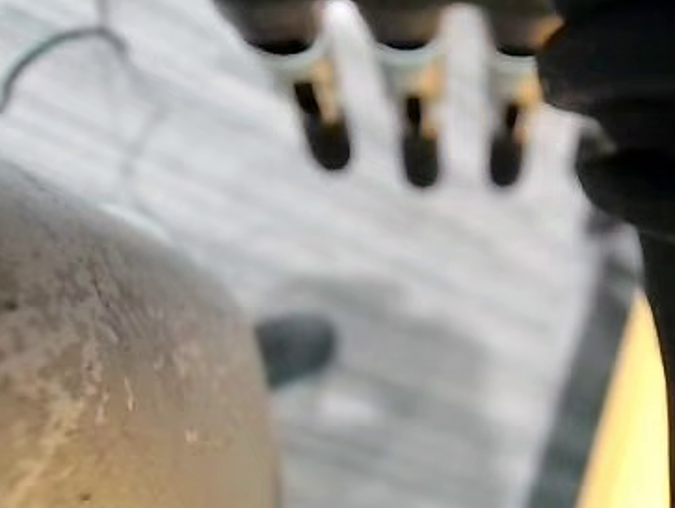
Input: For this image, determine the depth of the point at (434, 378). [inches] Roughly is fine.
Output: 23 in
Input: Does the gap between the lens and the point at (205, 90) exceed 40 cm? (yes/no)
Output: yes
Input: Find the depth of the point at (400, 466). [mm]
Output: 570 mm
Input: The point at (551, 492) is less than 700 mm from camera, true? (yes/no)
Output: yes
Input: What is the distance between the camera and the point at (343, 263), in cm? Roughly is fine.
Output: 59 cm
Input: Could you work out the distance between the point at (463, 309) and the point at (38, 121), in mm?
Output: 435 mm
